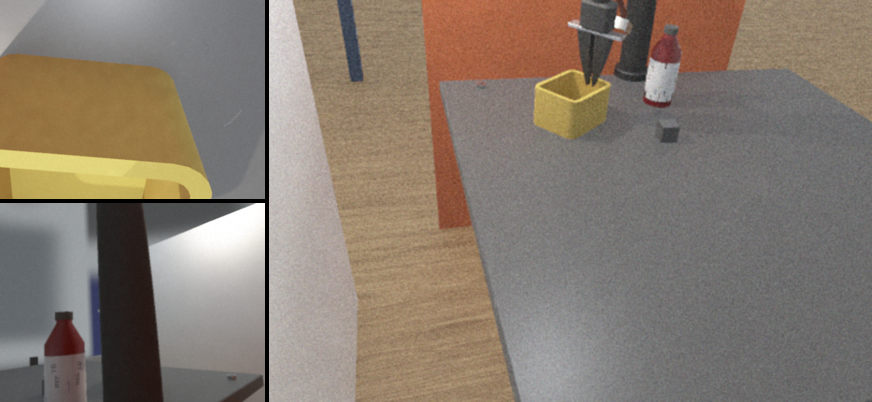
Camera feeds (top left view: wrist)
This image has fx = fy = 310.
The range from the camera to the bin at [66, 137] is 10.8 cm.
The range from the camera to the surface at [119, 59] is 17.0 cm.
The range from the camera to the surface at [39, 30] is 16.0 cm.
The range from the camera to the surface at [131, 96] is 14.0 cm.
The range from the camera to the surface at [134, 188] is 21.4 cm.
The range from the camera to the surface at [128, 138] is 11.3 cm.
